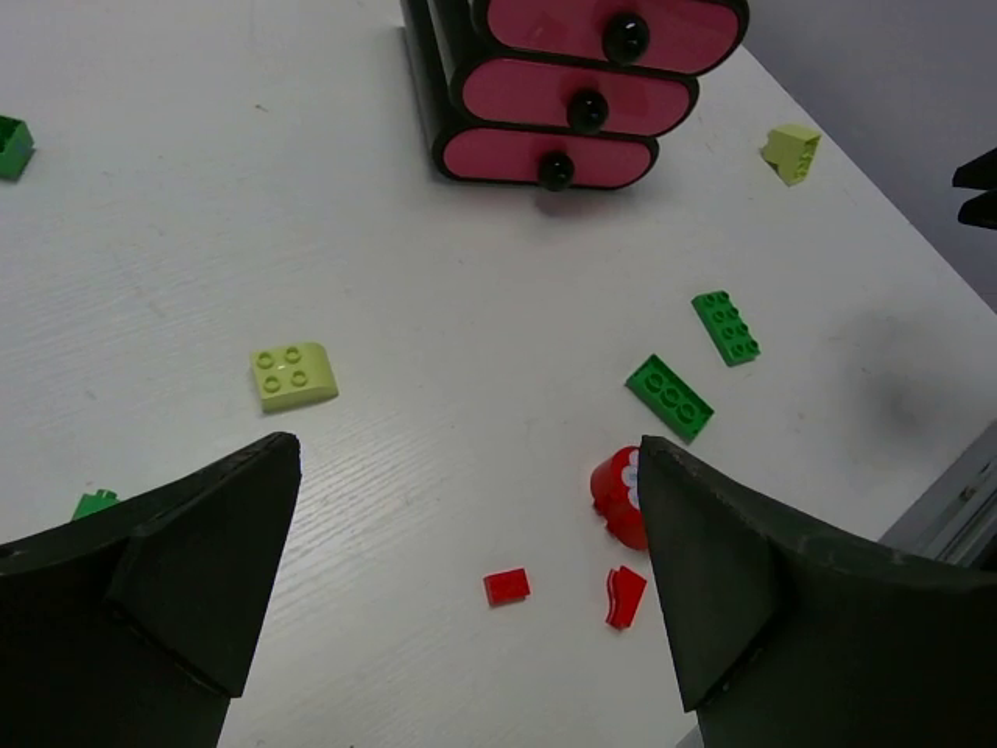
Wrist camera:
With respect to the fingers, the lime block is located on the left.
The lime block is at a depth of 37 cm.
